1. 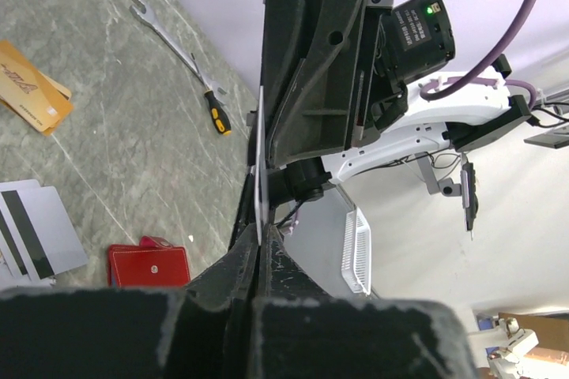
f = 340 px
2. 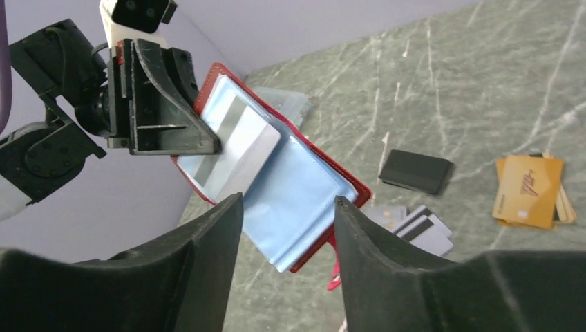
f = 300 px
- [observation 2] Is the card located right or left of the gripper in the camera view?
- Right.
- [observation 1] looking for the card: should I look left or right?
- Left.
